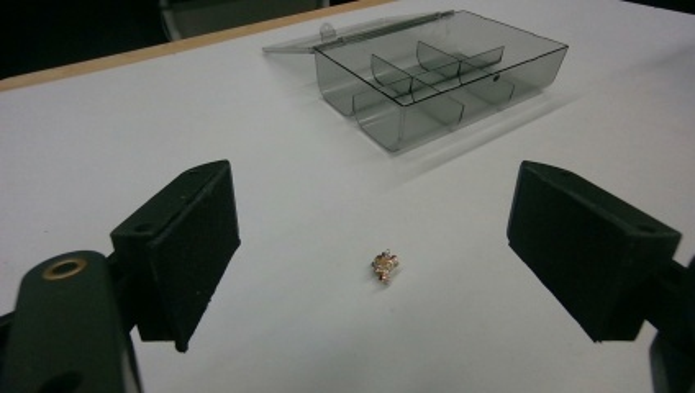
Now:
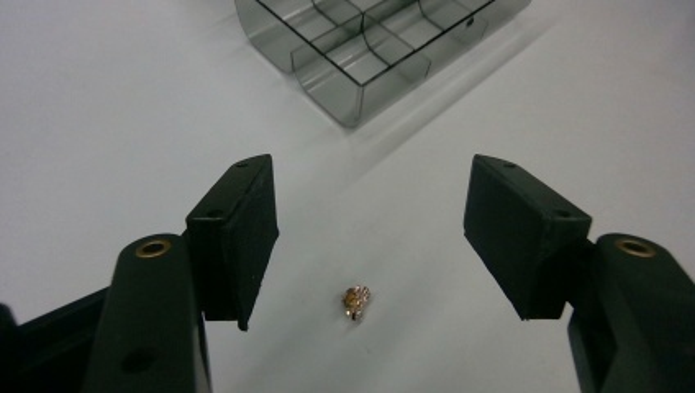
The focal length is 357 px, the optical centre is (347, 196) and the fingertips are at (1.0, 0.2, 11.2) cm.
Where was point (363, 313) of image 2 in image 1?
[391, 279]
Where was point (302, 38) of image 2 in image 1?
[361, 79]
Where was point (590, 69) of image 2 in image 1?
[615, 128]
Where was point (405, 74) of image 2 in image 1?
[441, 119]
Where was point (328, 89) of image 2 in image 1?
[381, 125]
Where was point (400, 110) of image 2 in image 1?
[438, 146]
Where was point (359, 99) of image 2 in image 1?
[402, 118]
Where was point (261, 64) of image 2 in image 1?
[329, 111]
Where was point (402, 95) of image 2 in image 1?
[439, 136]
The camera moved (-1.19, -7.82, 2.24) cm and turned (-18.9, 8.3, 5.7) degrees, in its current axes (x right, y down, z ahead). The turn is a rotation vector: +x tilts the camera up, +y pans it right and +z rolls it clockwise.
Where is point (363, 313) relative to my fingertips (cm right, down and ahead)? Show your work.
In image 1: (391, 279)
Lens distortion: small
Without the rotation = (391, 279) rotated by (18.9, -8.3, -5.7) degrees = (340, 157)
Disparity in y = 157 − 313 = -156 px
Pixels from centre = 157 − 196 = -39 px
Depth = (focal length × move down − pixels from centre × move ahead) / disparity = (357 × (-7.82) − (-39) × 2.24) / (-156) = (-2791.74 − (-87.36)) / (-156) = -2704.38 / (-156) = 17.3 cm
Right of the camera = (x − centre x) × depth / focal length = (363 − 347) × 17.3 / 357 = 0.8 cm
Down from the camera = (y − centre y) × depth / focal length = (313 − 196) × 17.3 / 357 = 5.7 cm
From the fingertips = (right, down, depth) − fingertips = (0.8, 5.7, 17.3) − (1.0, 0.2, 11.2) = (-0.2, 5.5, 6.1) cm
Between the fingers? no
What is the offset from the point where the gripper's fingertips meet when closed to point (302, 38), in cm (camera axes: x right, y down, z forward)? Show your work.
In image 1: (361, 79)
Lens distortion: small
Without the rotation = (361, 79) rotated by (18.9, -8.3, -5.7) degrees = (286, -73)
Disparity in y = -73 − 38 = -111 px
Pixels from centre = -73 − 196 = -269 px
Depth = (focal length × move down − pixels from centre × move ahead) / disparity = (357 × (-7.82) − (-269) × 2.24) / (-111) = (-2791.74 − (-602.56)) / (-111) = -2189.18 / (-111) = 19.7 cm
Right of the camera = (x − centre x) × depth / focal length = (302 − 347) × 19.7 / 357 = -2.5 cm
Down from the camera = (y − centre y) × depth / focal length = (38 − 196) × 19.7 / 357 = -8.7 cm
From the fingertips = (right, down, depth) − fingertips = (-2.5, -8.7, 19.7) − (1.0, 0.2, 11.2) = (-3.5, -8.9, 8.5) cm
Between the fingers? no
